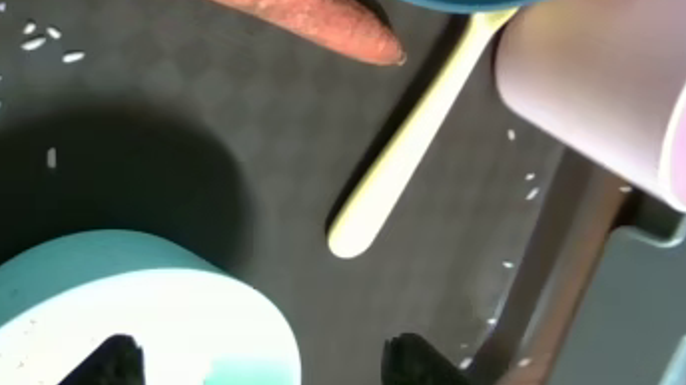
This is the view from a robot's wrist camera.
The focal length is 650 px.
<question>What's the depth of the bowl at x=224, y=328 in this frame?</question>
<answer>22.9 centimeters</answer>
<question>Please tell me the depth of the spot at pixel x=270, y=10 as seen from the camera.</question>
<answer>18.9 centimeters</answer>
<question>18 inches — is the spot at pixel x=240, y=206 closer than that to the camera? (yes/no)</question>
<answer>yes</answer>
